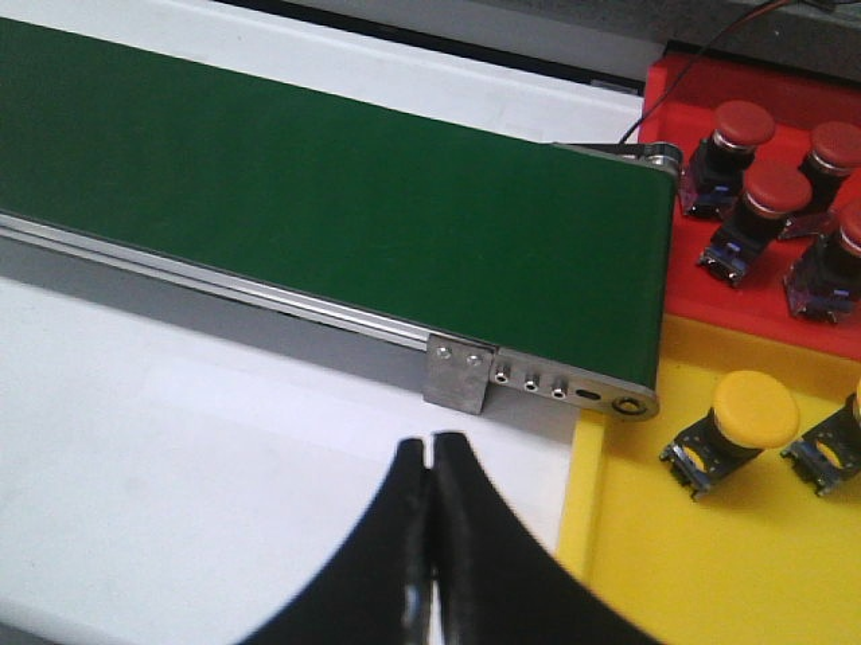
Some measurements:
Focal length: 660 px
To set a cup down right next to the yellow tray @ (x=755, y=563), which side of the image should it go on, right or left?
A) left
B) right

B

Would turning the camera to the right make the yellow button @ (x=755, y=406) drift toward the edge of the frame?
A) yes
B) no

B

